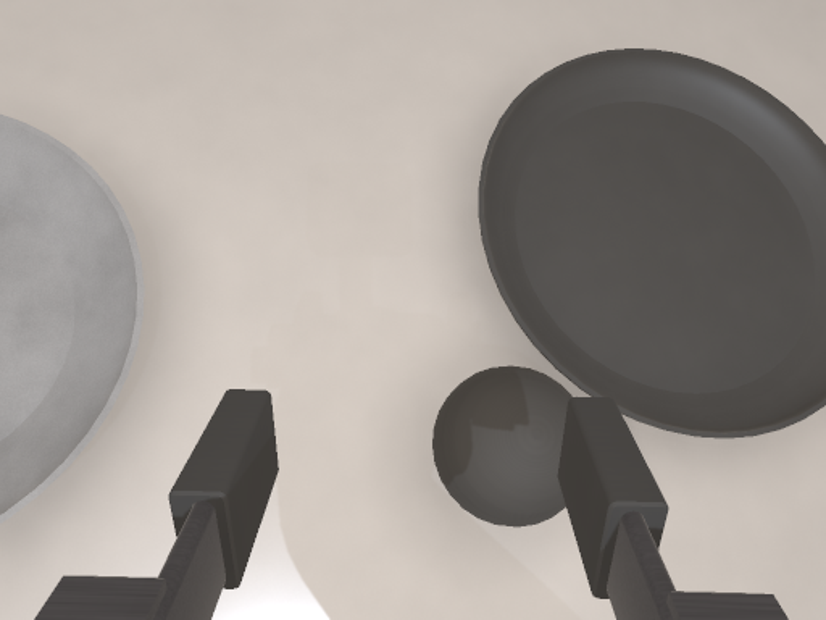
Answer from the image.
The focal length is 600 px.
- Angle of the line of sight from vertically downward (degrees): 20
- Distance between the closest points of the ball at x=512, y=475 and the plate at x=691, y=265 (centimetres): 1.4
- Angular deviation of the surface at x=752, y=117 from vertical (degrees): 58
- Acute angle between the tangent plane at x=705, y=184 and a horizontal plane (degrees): 0
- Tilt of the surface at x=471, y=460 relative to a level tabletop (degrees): 48
